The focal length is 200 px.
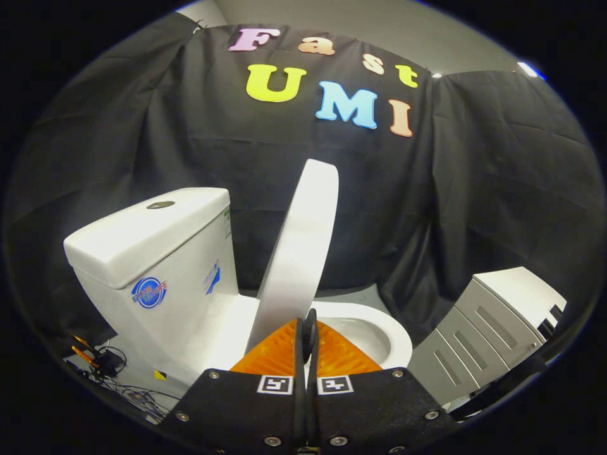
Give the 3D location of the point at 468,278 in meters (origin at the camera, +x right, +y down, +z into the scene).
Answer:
(0.892, 0.313, 0.792)

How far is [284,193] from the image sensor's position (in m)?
1.04

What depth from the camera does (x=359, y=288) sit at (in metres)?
1.37

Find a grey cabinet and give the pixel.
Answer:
(487,335)

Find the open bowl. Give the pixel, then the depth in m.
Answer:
(377, 329), 0.470 m

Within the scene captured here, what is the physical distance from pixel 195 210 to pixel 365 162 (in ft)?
3.35

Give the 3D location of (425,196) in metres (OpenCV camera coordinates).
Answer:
(0.774, -0.232, 1.114)

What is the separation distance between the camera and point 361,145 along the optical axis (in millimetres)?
1037

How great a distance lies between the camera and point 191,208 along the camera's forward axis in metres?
0.29

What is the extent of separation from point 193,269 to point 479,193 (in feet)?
4.05

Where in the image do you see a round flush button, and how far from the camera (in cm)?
(160, 204), 31.1 cm

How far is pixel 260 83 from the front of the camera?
79.9 cm

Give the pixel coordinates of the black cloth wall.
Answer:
(468, 189)

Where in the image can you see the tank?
(165, 266)

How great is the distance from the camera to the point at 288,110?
88.9 centimetres

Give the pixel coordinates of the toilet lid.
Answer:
(298,253)

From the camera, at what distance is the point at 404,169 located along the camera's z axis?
1.12 m

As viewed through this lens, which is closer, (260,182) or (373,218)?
(260,182)

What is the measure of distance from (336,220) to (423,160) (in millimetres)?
739

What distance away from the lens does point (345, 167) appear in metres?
1.06

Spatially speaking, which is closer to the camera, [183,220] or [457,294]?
[183,220]

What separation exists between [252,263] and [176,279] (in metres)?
0.91
